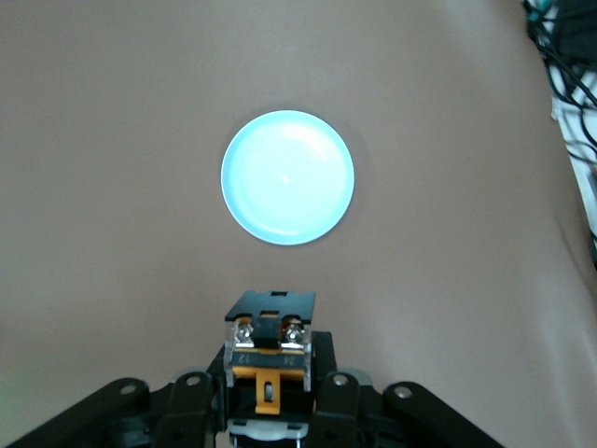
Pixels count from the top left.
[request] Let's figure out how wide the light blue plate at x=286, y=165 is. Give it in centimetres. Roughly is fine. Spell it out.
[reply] Nineteen centimetres.
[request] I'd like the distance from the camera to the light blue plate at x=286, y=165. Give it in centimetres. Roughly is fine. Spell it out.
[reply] Fifty-two centimetres.
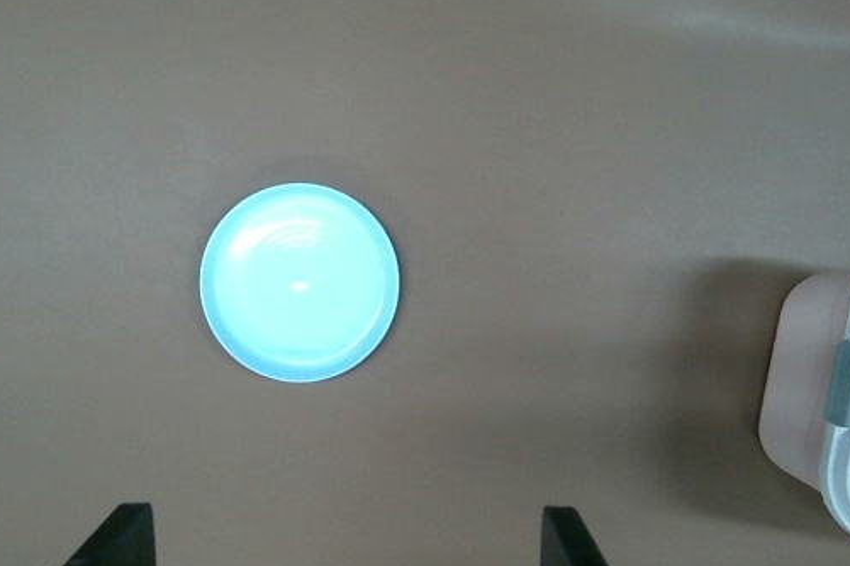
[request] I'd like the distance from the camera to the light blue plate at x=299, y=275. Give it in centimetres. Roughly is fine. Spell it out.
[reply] Sixty-three centimetres.
